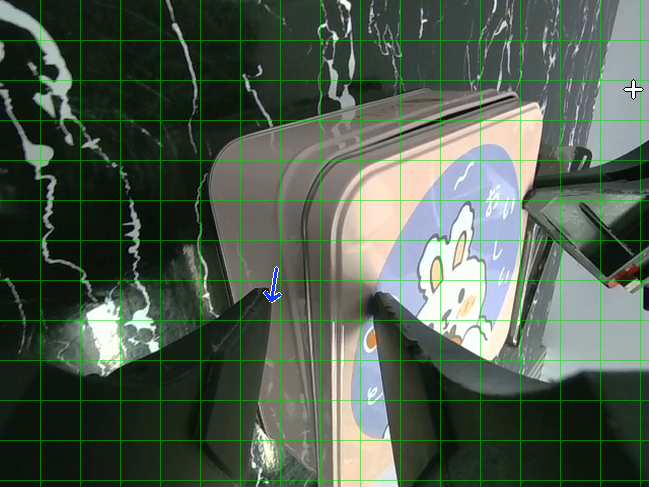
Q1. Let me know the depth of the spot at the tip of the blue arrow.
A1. 15.4 cm

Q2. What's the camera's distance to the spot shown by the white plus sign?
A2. 59.2 cm

